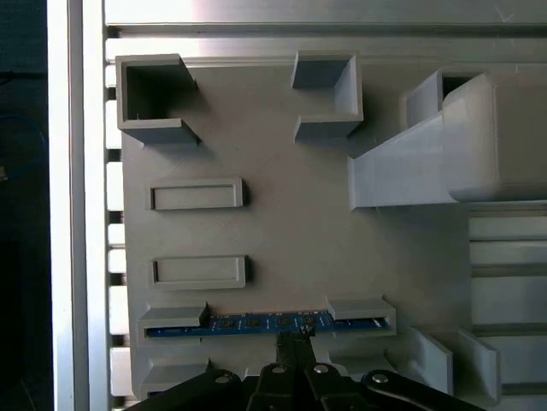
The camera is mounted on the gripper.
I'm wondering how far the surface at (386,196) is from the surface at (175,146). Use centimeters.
12.9 centimetres.

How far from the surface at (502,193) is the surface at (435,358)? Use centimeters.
14.6 centimetres.

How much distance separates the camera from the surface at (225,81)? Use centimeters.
21.0 centimetres.

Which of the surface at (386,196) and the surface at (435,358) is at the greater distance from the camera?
The surface at (435,358).

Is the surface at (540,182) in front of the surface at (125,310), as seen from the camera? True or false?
True.

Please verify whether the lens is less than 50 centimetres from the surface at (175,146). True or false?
True.

